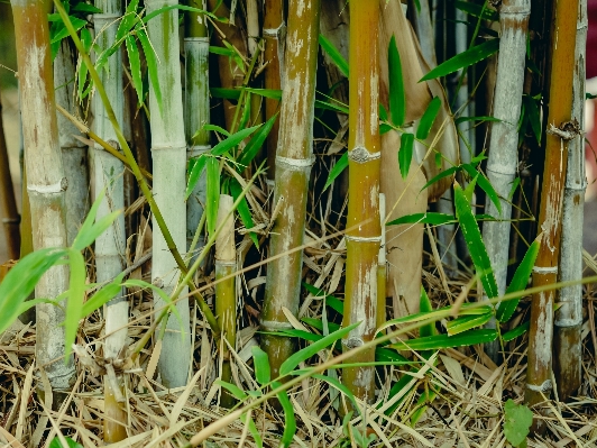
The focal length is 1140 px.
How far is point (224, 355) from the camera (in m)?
1.636
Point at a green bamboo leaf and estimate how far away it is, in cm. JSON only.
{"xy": [475, 240], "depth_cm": 157.6}
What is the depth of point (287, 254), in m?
1.579
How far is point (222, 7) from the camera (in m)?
1.654
